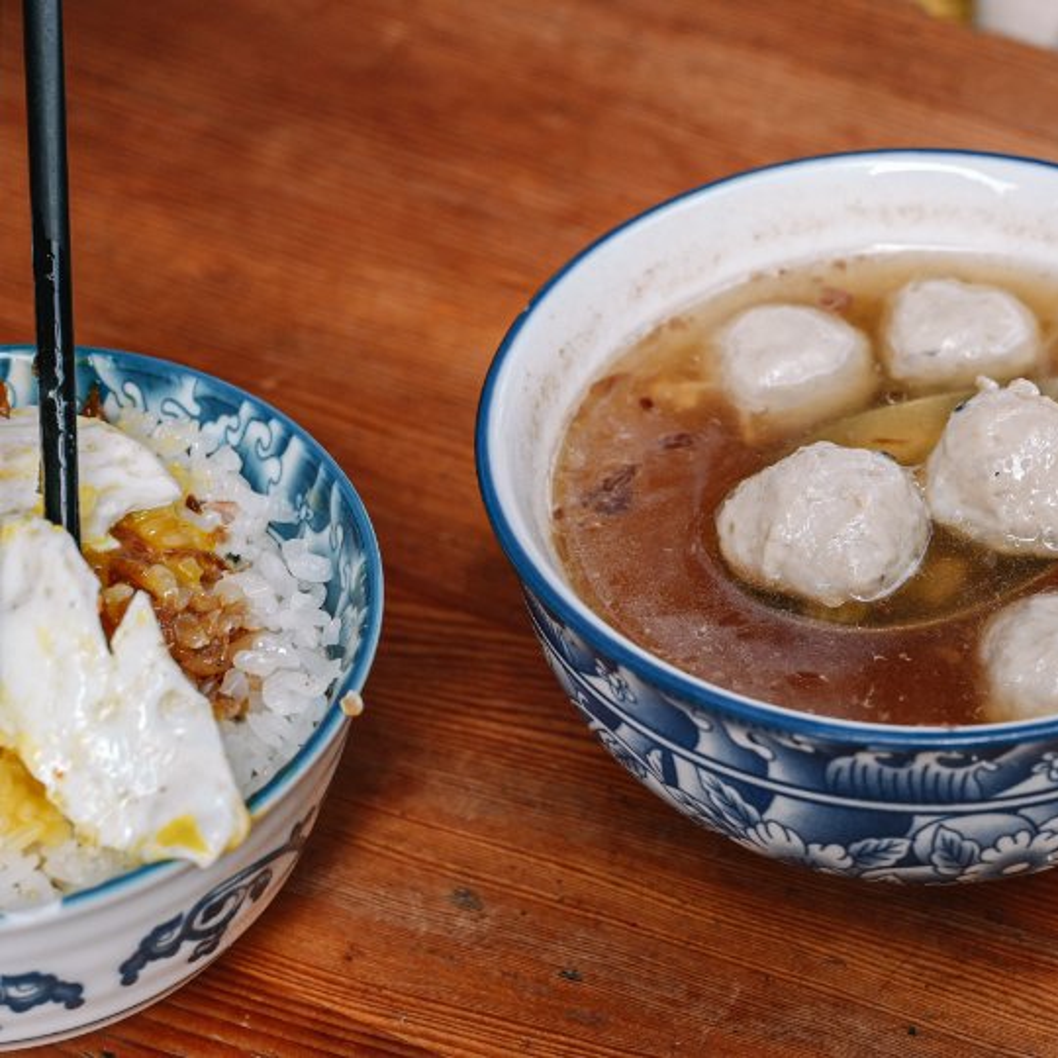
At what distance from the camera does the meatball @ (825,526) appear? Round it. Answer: 0.42 meters.
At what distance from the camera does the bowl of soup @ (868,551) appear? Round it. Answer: 0.42 meters.
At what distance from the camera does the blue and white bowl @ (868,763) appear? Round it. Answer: 0.37 meters.
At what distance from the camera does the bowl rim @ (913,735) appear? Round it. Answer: 0.36 meters.
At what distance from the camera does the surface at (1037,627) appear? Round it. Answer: 0.41 meters.
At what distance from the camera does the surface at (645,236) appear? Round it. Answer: 0.47 meters.
